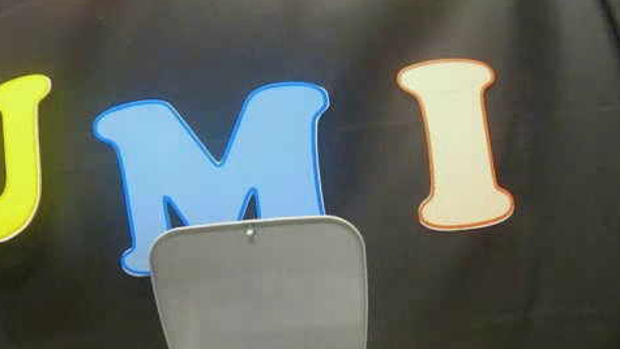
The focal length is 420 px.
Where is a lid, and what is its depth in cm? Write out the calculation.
Pixel: (257, 280)
Edge pixels: (158, 311), (365, 299)
Span in pixels = sqrt((365 - 158)**2 + (311 - 299)**2) = 207 px
Physical span ~ 18.9 cm
Distance from the camera = focal length * physical span / span in pixels = 420 * 18.9 / 207 = 38.3 cm
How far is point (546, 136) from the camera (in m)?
0.59
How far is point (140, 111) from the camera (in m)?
0.56
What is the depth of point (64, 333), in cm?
62.3
